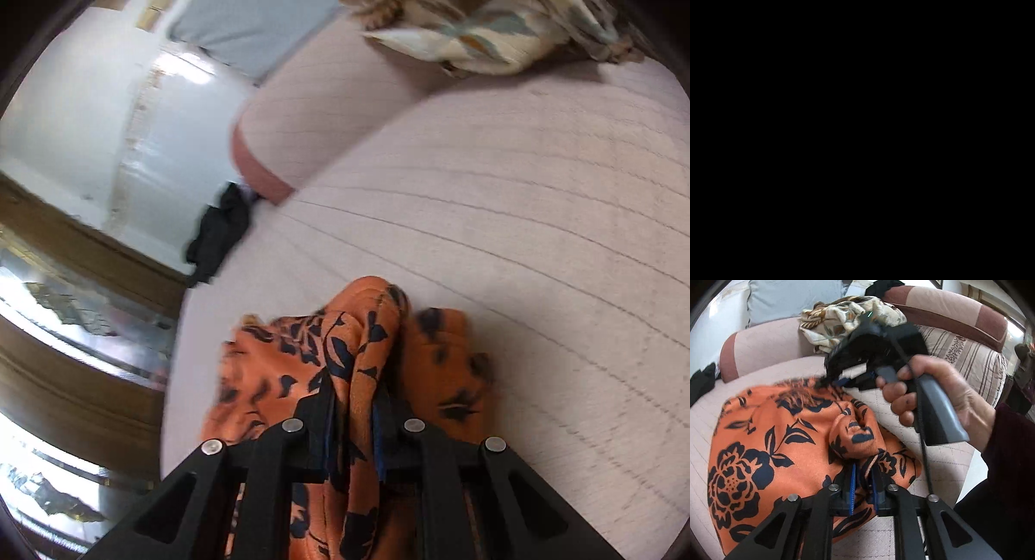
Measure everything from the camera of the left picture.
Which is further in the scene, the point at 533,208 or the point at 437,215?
the point at 437,215

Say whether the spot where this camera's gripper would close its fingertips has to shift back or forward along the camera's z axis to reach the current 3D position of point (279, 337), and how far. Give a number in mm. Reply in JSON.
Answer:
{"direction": "forward", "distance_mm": 61}

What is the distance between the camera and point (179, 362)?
0.617 meters

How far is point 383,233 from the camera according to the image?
223 mm

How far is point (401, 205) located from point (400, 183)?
0.033 meters

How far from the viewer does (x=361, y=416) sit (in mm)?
84

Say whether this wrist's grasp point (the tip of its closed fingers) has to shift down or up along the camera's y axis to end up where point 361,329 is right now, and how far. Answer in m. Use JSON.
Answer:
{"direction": "up", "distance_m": 0.025}

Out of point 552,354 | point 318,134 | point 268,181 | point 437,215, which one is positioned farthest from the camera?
point 268,181

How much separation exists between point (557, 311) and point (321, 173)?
15.78 inches

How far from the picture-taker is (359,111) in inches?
12.58

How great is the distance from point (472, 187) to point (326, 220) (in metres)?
0.186

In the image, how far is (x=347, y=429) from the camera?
0.277 feet

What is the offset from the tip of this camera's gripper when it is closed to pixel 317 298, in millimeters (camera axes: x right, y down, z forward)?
(-32, -38, 123)

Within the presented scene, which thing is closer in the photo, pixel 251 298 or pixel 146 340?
pixel 251 298

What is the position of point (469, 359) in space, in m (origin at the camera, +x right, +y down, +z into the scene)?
(0.053, 0.026, 0.107)

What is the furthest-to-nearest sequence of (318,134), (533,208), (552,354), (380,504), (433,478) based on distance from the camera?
(318,134), (533,208), (552,354), (380,504), (433,478)

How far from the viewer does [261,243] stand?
1.479ft

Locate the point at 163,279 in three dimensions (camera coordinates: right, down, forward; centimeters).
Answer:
(-87.0, -9.8, 100.4)

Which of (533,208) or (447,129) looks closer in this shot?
(533,208)

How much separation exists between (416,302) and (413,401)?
8.5cm

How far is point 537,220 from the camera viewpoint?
12.7 centimetres

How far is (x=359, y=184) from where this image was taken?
29.2 centimetres

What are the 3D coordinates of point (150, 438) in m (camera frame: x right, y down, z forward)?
(-0.811, 0.559, 0.735)

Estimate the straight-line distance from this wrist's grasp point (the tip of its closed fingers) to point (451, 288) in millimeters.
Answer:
81

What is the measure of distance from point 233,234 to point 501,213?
1.629ft

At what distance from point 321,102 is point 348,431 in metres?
0.424

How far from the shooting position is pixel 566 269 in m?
0.107
